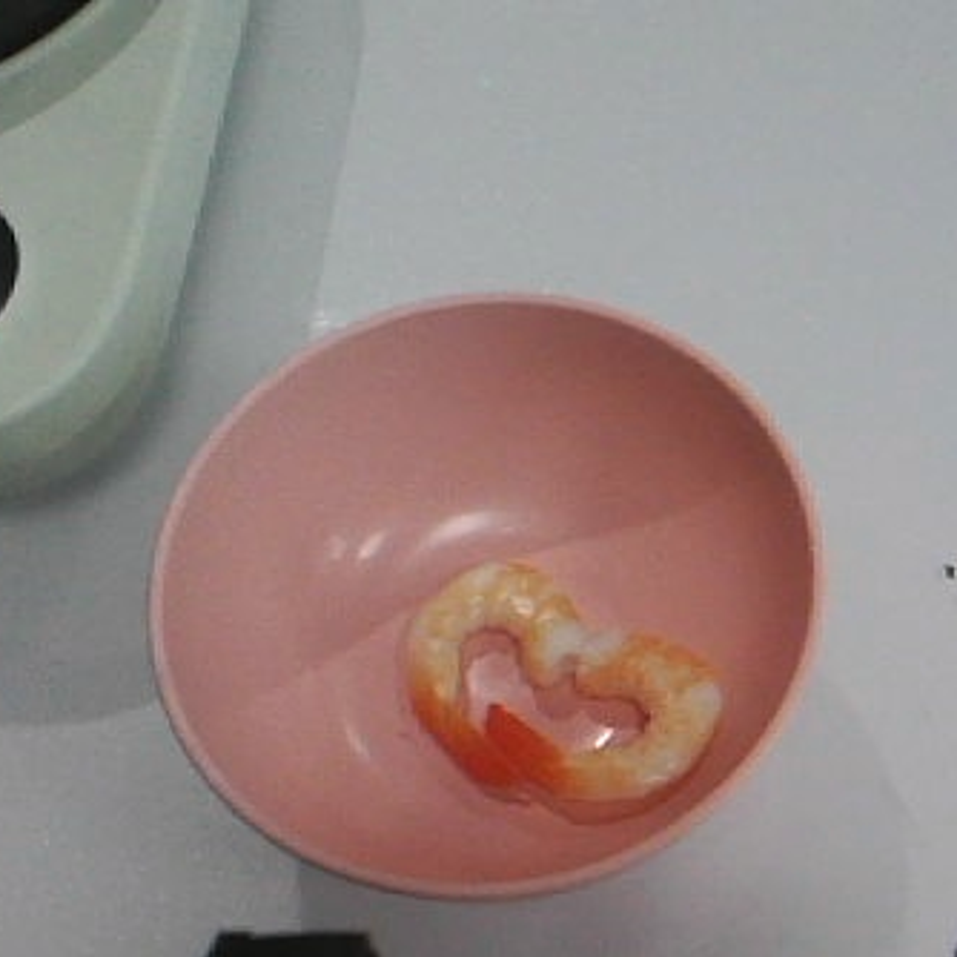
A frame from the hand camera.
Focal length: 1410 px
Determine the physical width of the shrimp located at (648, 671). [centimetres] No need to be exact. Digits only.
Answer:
4
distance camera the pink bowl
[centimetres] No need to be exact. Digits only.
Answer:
33
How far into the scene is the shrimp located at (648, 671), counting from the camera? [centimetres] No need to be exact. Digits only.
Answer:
32
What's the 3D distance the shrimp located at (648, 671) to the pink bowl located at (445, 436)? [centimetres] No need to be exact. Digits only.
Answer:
7
